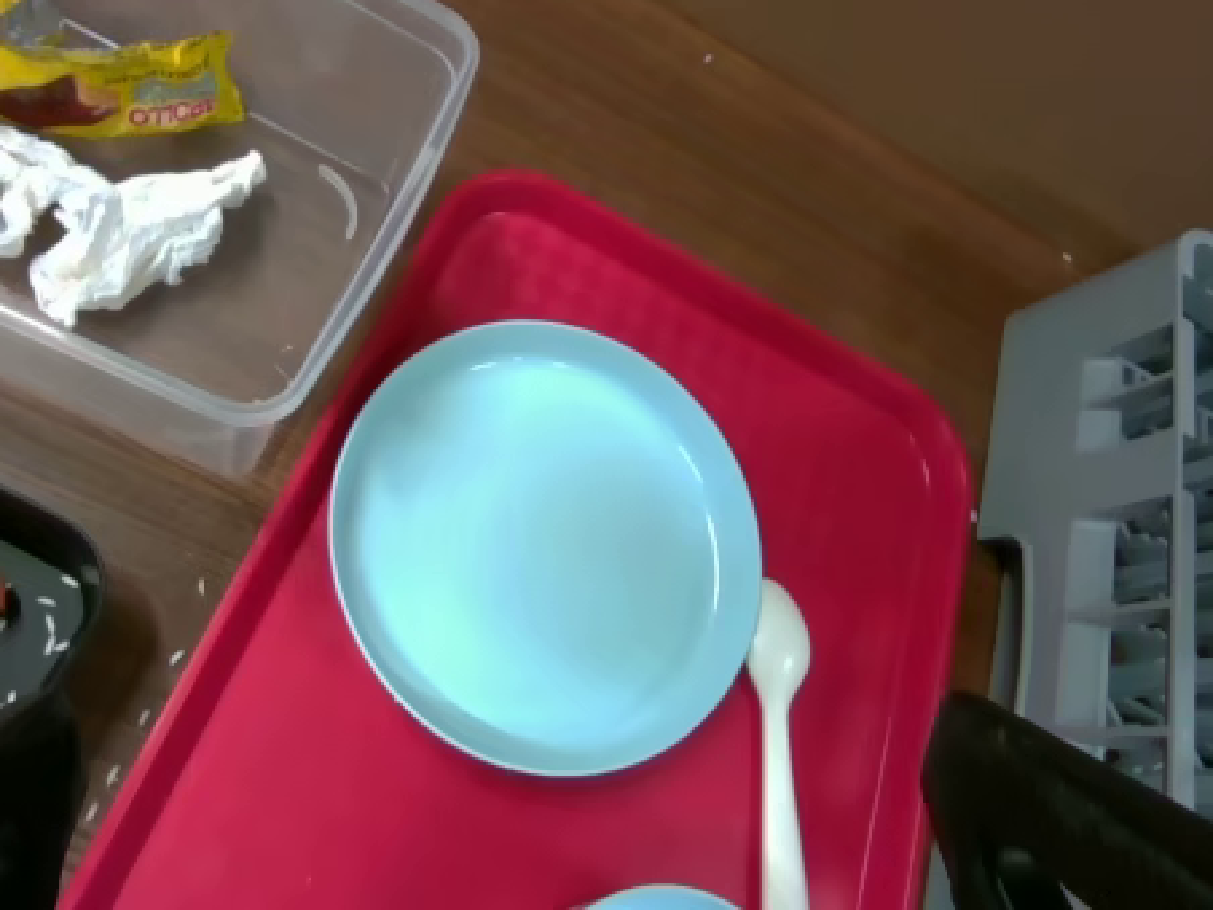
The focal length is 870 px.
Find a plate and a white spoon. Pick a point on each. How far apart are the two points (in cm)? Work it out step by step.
Plate: pixel (548, 535), depth ≈ 36.9 cm
White spoon: pixel (782, 653), depth ≈ 37.5 cm
Offset across the image ≈ 11.4 cm
Depth offset = 37.5 - 36.9 = 0.6 cm
Distance = sqrt(offset across the image^2 + depth offset^2) = sqrt(11.4^2 + 0.6^2) = 11.4 cm
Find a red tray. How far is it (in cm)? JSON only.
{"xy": [299, 803], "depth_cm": 30.5}
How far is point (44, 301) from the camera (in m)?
0.322
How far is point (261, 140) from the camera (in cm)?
39.4
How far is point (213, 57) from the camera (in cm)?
35.3
